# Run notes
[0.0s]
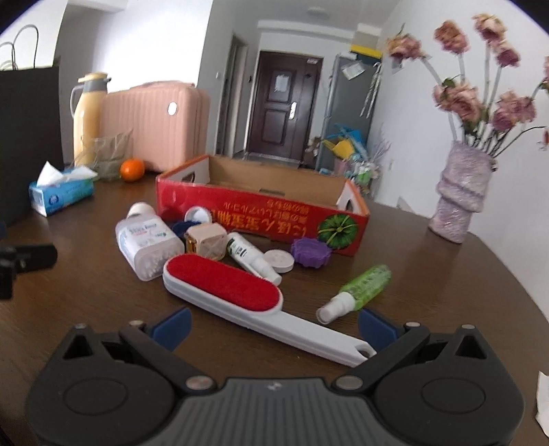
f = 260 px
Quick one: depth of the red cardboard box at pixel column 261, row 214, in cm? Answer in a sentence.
It's 37.1 centimeters away.
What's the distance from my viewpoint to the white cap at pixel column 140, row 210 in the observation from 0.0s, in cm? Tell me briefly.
32.7 centimeters.
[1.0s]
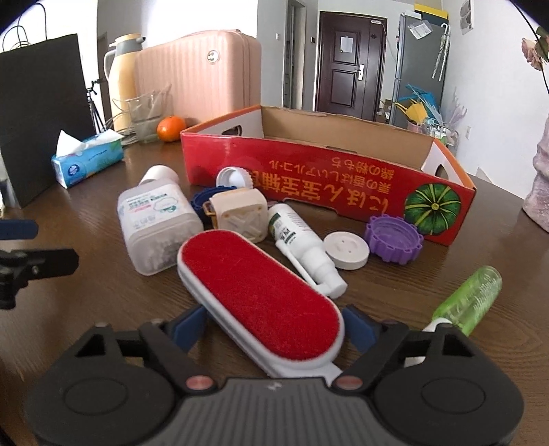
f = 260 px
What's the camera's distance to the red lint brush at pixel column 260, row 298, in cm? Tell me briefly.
14.1 centimeters or so.
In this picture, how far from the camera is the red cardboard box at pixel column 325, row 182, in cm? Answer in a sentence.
Its depth is about 24.6 centimeters.
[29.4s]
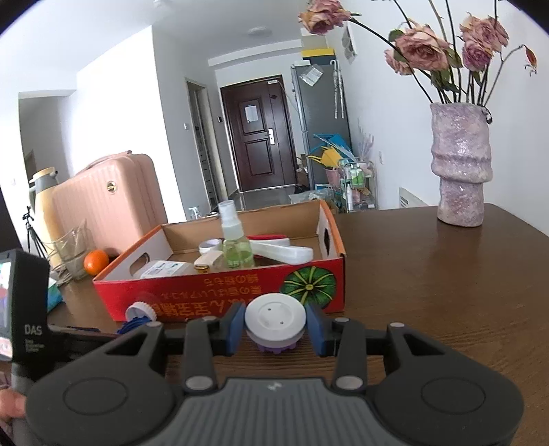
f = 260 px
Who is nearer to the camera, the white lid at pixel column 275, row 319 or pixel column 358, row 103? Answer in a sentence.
I'd say the white lid at pixel column 275, row 319.
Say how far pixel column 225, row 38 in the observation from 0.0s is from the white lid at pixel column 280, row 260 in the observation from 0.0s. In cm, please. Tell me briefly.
Somewhere around 362.0 centimeters.
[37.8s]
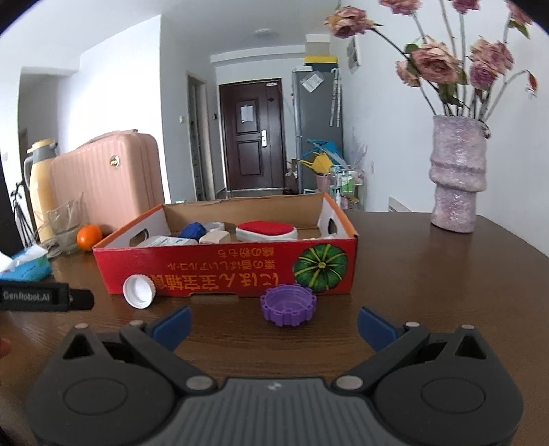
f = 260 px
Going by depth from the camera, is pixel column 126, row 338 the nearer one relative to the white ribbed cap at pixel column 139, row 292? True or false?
True
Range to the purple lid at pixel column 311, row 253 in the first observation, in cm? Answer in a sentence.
The depth is 34.1 centimeters.
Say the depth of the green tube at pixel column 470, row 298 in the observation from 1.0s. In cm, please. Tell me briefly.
Somewhere near 14.4 centimeters.
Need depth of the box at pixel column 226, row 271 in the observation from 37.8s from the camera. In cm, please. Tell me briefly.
Looks like 27.9 centimeters.
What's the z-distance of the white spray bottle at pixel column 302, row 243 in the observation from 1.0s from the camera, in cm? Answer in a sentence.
It's 18.7 centimeters away.
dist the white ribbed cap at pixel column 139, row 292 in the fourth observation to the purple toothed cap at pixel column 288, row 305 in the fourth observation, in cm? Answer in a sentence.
They're about 18.4 centimeters apart.
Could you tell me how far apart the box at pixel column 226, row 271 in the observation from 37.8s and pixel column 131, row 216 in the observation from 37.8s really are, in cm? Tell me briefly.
~36.6 centimeters
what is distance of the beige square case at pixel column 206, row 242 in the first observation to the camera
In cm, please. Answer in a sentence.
That's 29.9 centimeters.
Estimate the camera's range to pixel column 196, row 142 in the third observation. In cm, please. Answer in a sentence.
The camera is 330.2 centimeters from pixel column 196, row 142 in the third observation.
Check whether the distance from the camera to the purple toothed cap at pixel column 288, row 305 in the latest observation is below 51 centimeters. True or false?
True
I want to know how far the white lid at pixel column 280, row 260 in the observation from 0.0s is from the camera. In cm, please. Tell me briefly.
Somewhere near 33.3 centimeters.
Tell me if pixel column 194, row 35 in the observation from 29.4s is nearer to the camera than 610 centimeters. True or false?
True
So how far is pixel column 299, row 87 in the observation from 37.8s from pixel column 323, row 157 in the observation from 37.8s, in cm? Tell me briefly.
About 97.2 centimeters apart.
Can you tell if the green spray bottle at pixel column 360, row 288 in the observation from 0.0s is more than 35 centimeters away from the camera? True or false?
False
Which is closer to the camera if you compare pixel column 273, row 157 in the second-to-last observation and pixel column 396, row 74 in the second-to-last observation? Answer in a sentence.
Pixel column 396, row 74 in the second-to-last observation is nearer.
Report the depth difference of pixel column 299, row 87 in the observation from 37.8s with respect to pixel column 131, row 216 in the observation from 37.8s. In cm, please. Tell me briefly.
Something like 207.5 centimeters.
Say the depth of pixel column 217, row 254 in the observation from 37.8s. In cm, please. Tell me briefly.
Approximately 26.9 centimeters.
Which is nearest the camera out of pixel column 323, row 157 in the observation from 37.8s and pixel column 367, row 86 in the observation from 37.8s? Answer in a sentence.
Pixel column 367, row 86 in the observation from 37.8s sits closer.
